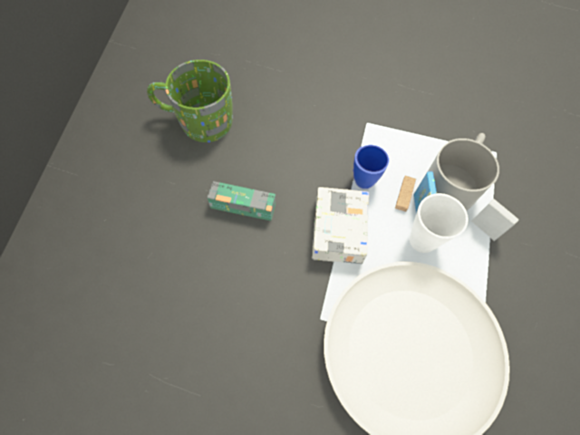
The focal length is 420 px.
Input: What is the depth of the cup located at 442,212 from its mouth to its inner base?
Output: 79 millimetres
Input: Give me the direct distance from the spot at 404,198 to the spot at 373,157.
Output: 76 millimetres
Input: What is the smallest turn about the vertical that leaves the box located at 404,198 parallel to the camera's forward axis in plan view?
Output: 18°
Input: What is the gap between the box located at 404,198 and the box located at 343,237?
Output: 45 millimetres
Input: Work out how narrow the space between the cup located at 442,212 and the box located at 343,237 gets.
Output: 60 millimetres
